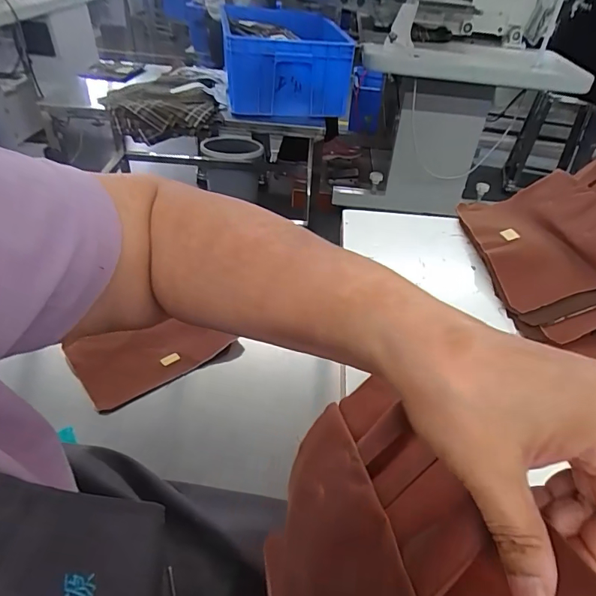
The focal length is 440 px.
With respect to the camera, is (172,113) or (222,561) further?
(172,113)

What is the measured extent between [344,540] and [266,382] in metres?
0.480

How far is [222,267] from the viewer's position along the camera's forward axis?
25.1cm

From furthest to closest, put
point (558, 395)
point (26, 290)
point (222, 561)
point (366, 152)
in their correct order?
1. point (366, 152)
2. point (222, 561)
3. point (26, 290)
4. point (558, 395)

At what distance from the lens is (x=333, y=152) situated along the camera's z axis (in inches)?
92.81

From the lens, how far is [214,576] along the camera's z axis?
1.311ft

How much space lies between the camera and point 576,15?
207.1 cm

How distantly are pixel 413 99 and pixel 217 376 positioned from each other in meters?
1.459

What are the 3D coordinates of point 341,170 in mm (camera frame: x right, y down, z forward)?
(231, -663, 2301)

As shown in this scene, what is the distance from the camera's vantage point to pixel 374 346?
183mm

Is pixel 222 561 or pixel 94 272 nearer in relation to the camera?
pixel 94 272

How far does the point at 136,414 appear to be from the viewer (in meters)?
0.665

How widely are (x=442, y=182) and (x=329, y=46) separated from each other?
880mm

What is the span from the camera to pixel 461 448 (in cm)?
16.1

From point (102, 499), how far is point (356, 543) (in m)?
0.145

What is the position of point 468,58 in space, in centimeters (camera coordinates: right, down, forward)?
(59.2, -82.1, 150.7)

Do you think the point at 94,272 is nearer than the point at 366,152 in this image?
Yes

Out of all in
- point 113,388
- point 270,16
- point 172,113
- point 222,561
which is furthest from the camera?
point 270,16

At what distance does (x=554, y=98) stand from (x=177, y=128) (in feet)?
6.263

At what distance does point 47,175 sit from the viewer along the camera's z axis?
255mm

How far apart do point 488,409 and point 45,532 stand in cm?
21.6

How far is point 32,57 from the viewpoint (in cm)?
190.4

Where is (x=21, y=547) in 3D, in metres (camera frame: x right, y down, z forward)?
(-0.127, 0.115, 0.205)
